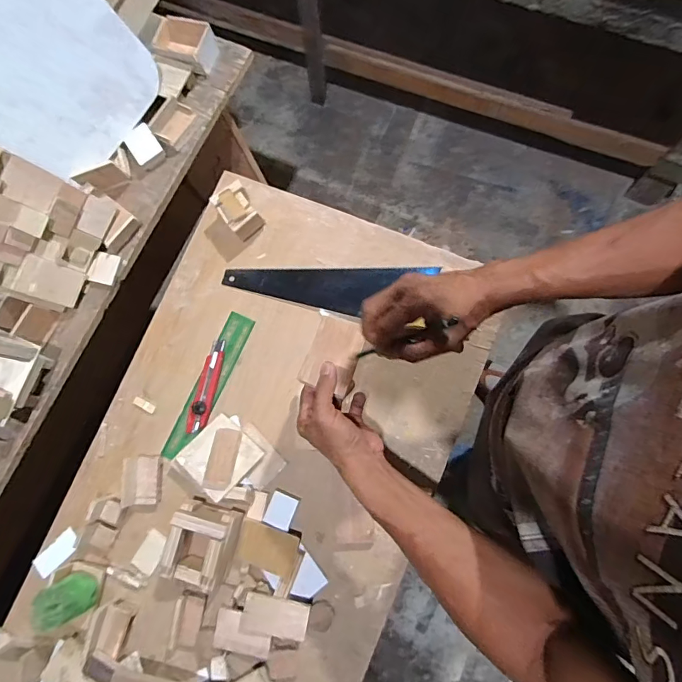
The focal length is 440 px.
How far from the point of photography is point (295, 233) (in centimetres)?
74.4

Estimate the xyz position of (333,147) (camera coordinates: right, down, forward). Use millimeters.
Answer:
(-30, -725, 1653)

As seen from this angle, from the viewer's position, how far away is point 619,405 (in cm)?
31.2

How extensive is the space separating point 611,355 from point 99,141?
0.81 metres

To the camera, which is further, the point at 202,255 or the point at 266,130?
the point at 266,130

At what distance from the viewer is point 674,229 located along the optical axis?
0.38 m

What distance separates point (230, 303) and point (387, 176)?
3.626 ft

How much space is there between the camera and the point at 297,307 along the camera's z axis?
71.9 cm

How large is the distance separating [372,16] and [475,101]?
0.66 meters

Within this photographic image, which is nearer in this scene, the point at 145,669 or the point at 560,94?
the point at 145,669

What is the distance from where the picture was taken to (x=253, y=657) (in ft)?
2.04

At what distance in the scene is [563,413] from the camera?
0.37 m

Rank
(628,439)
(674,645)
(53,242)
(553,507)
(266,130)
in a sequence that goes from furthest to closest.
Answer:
(266,130) → (53,242) → (553,507) → (628,439) → (674,645)

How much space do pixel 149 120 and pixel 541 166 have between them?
1.30 meters

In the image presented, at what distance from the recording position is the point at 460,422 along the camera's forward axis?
662 mm

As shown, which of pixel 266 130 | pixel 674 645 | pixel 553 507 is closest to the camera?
pixel 674 645

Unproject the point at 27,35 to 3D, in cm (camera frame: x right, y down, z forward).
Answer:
(-43.8, -42.7, 61.5)

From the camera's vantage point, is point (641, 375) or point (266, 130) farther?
point (266, 130)

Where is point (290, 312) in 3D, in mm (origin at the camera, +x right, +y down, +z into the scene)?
(-82, -47, 721)

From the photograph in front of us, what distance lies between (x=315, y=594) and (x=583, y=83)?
198.3 centimetres

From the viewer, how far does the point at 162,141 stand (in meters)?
0.76

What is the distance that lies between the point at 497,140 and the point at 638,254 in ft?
4.52

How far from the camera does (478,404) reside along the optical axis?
139.4 centimetres
